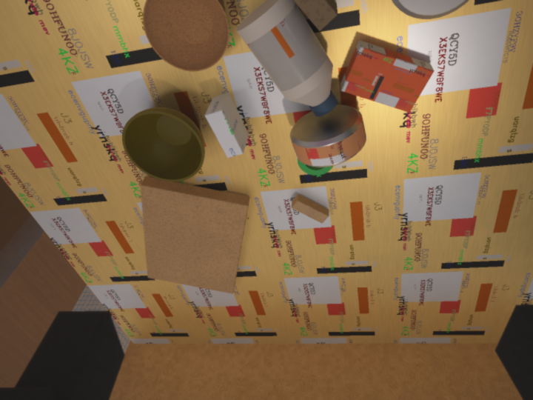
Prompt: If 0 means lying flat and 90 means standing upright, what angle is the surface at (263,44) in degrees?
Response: 18 deg

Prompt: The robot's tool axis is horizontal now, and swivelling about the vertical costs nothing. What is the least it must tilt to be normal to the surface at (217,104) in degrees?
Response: 0 deg

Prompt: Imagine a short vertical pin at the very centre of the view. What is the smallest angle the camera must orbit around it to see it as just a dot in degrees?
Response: 41 deg

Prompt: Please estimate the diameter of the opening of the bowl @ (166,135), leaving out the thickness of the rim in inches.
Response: 3.9 inches

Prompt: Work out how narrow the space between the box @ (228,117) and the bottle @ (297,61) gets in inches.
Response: 2.6 inches

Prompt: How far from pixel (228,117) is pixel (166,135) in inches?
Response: 4.5 inches

